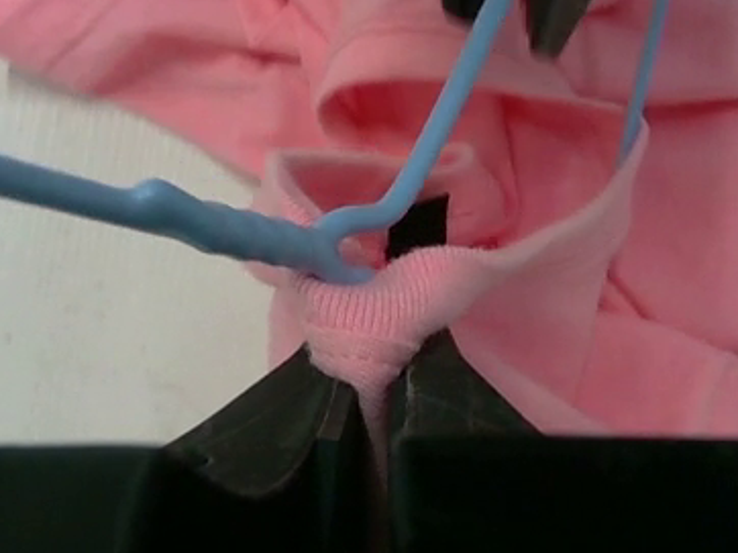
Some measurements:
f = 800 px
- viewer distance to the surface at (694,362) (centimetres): 22.2
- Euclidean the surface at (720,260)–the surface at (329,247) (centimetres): 14.4
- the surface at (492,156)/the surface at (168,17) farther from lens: surface at (168,17)
